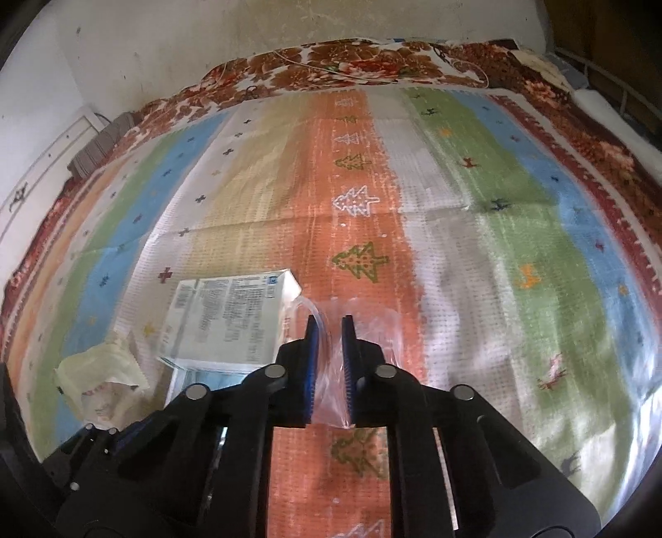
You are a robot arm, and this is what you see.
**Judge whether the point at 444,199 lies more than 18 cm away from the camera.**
yes

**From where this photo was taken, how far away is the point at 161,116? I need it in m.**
0.658 m

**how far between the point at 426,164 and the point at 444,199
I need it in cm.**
6.2 cm

